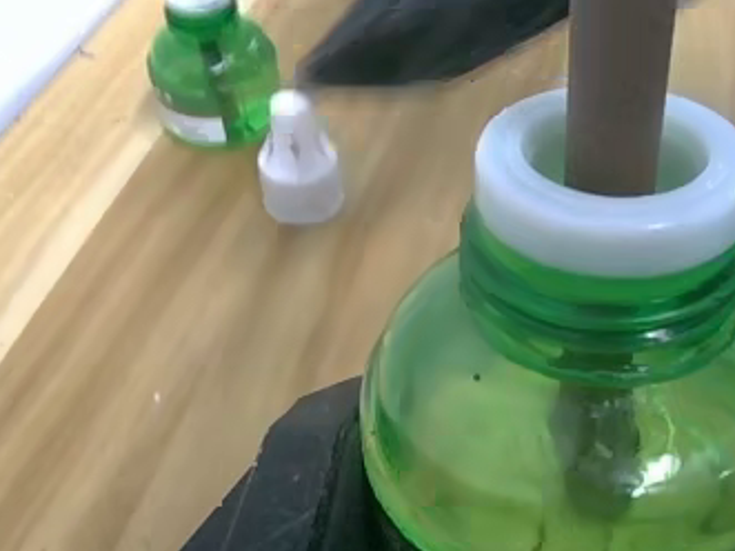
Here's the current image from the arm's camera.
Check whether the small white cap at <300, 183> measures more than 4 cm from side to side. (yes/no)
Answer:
no
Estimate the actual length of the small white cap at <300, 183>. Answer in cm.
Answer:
4.4 cm
